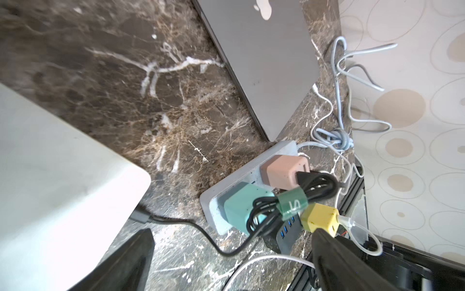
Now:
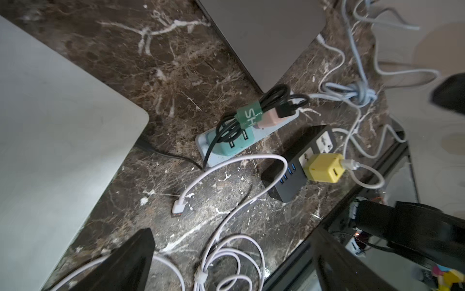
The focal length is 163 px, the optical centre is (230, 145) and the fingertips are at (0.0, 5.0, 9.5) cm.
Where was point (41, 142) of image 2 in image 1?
out of view
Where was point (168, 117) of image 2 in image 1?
[171, 173]
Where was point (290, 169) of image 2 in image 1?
[289, 221]
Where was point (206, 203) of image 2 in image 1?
[206, 269]
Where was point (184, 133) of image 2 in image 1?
[187, 190]
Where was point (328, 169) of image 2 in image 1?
[328, 226]
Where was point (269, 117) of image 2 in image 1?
[288, 182]
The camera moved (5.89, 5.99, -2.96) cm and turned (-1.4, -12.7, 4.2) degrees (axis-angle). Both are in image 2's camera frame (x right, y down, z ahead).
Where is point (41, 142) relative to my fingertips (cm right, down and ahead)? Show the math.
In image 1: out of view, so can't triangulate
Depth: about 15.1 cm
Right of the camera = (x - centre x) * depth / focal length = (41 - 230) * 15.1 / 163 = -17.5 cm
Down from the camera = (y - centre y) * depth / focal length = (142 - 145) * 15.1 / 163 = -0.3 cm
Offset = (right, down, depth) - fingertips = (-17.5, -0.3, 15.1) - (0.0, 5.0, 9.5) = (-17.5, -5.3, 5.6) cm
Would closing now pinch that exact spot? no
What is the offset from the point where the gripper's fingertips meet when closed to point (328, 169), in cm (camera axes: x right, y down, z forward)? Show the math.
In image 1: (328, 226)
Lens distortion: small
Without the rotation = (328, 226) rotated by (1.4, 12.7, -4.2) degrees = (391, 226)
Disparity in x = 391 - 328 = 63 px
Pixels from centre = 391 - 230 = 161 px
Depth = (focal length * move right - pixels from centre * move ahead) / disparity = (163 * 5.89 - 161 * (-2.96)) / 63 = (960.07 - (-476.56)) / 63 = 1436.63 / 63 = 22.8 cm
Right of the camera: about 13.7 cm
Down from the camera: about 3.2 cm
Offset = (right, down, depth) - fingertips = (13.7, 3.2, 22.8) - (0.0, 5.0, 9.5) = (13.7, -1.8, 13.3) cm
Would closing now pinch that exact spot? no
